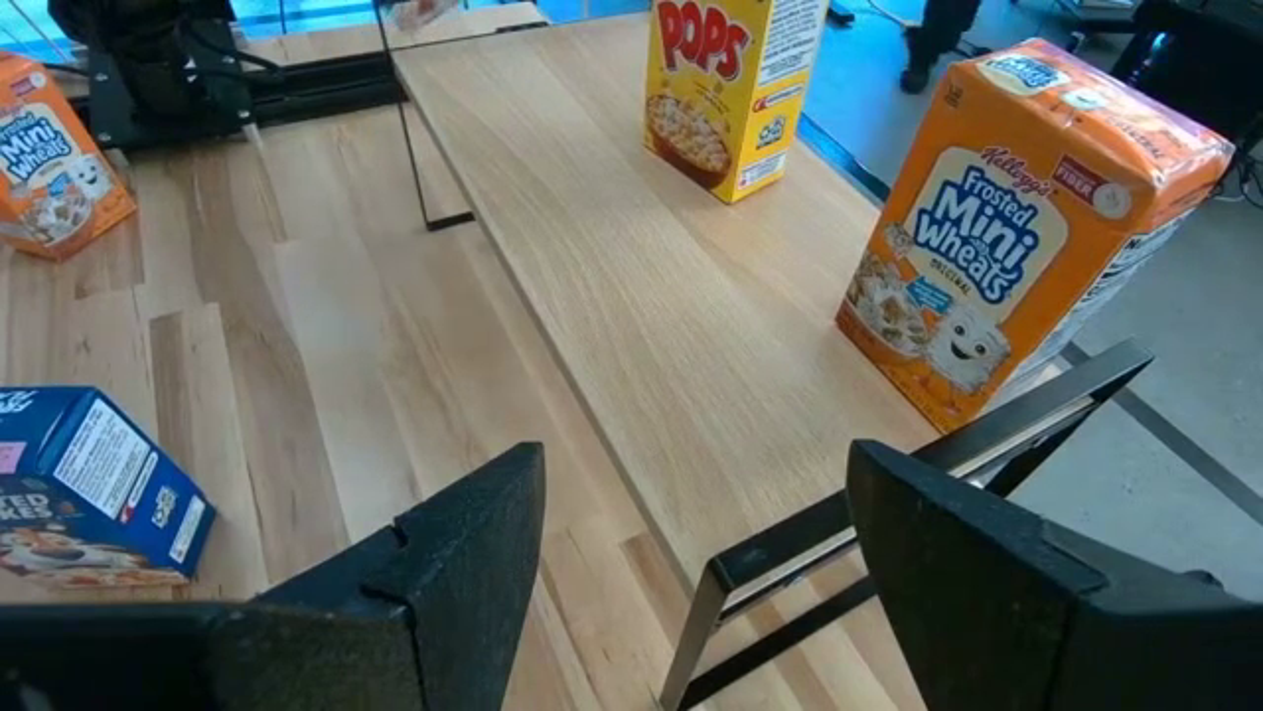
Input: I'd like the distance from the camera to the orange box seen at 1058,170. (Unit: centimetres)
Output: 18.1 centimetres.
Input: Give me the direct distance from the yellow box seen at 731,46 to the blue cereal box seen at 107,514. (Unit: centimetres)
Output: 34.2 centimetres.
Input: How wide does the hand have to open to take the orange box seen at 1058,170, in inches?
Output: 3.2 inches.
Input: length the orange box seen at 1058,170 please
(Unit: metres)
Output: 0.126 metres.
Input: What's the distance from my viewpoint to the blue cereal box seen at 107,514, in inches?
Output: 10.8 inches.
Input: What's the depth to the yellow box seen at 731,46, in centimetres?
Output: 28.3 centimetres.
